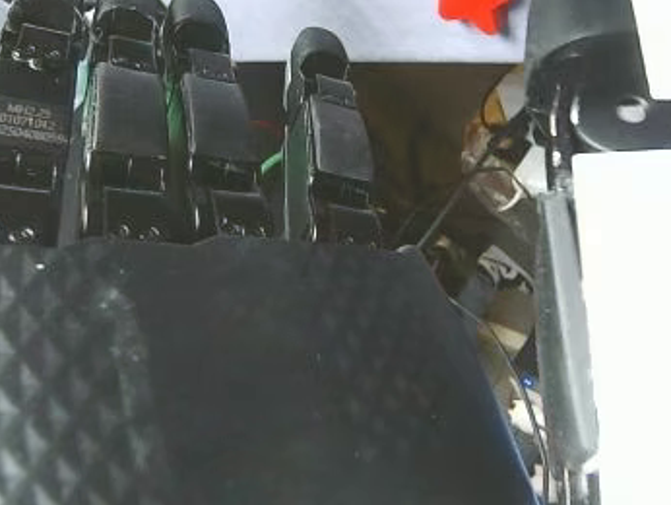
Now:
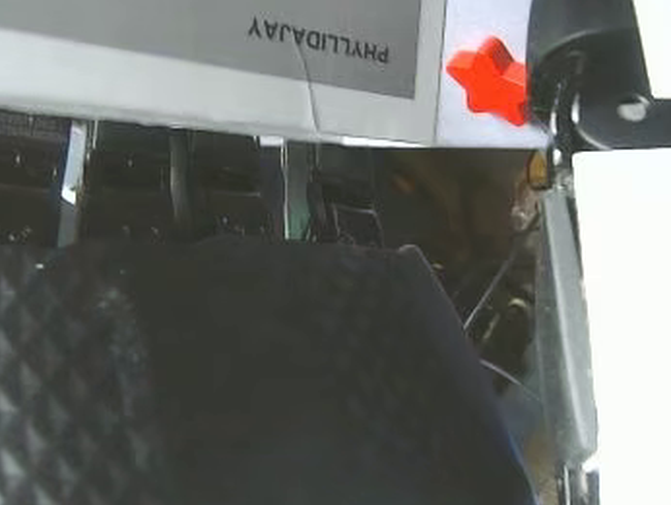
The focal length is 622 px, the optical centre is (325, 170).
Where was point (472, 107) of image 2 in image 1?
[442, 13]
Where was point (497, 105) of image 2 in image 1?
[470, 12]
